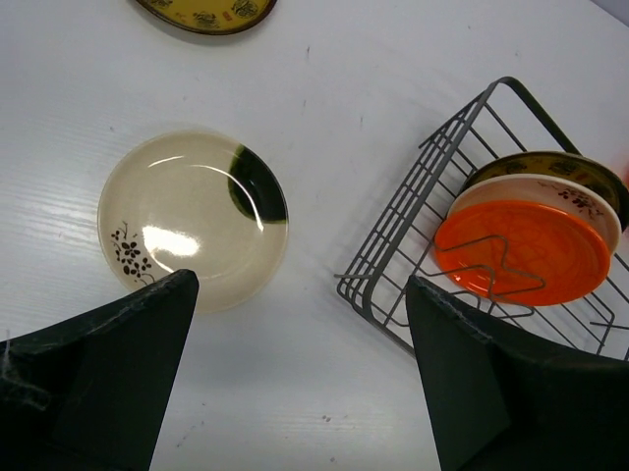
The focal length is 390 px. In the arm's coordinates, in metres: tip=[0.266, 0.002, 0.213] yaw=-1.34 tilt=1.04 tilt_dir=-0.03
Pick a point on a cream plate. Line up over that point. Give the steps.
Cream plate: pixel (187, 226)
Spot straight below the gripper: (216, 280)
Gap right in the image: about -0.026 m
Gap up in the image: about 0.046 m
Image right, in the arm's axes = (cos(yaw), sin(yaw)) = (cos(-1.34), sin(-1.34)) = (0.229, -0.973)
Image up, in the arm's axes = (-sin(yaw), cos(yaw)) = (0.973, 0.229)
Move = gap right * image right + gap up * image up = -0.026 * (0.229, -0.973) + 0.046 * (0.973, 0.229) = (0.039, 0.036) m
New position = tip + move = (0.266, 0.002) + (0.039, 0.036) = (0.305, 0.038) m
Length of the move = sqrt(0.039^2 + 0.036^2) = 0.053 m
Already lined up (within 0.02 m)? 0.053 >= 0.02, so no
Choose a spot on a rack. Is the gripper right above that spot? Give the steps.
Rack: pixel (414, 246)
Spot straight below the gripper: (216, 280)
Gap right in the image: about 0.205 m
Gap up in the image: about 0.038 m
Image right, in the arm's axes = (cos(yaw), sin(yaw)) = (cos(-1.34), sin(-1.34)) = (0.229, -0.973)
Image up, in the arm's axes = (-sin(yaw), cos(yaw)) = (0.973, 0.229)
Move = gap right * image right + gap up * image up = 0.205 * (0.229, -0.973) + 0.038 * (0.973, 0.229) = (0.084, -0.191) m
New position = tip + move = (0.266, 0.002) + (0.084, -0.191) = (0.350, -0.189) m
Length of the move = sqrt(0.084^2 + (-0.191)^2) = 0.209 m
Lined up (within 0.02 m)? 0.209 >= 0.02, so no
